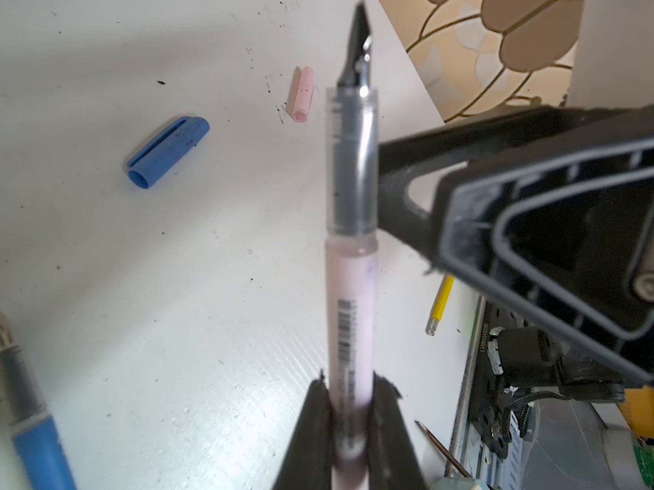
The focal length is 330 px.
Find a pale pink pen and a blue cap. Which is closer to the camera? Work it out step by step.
Pale pink pen: pixel (353, 117), depth ~ 6.0 cm
Blue cap: pixel (186, 131), depth ~ 20.2 cm
Comparison: 6.0 < 20.2
Answer: pale pink pen
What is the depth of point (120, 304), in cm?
16.0
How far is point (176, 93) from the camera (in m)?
0.22
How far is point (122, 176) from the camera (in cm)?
17.8
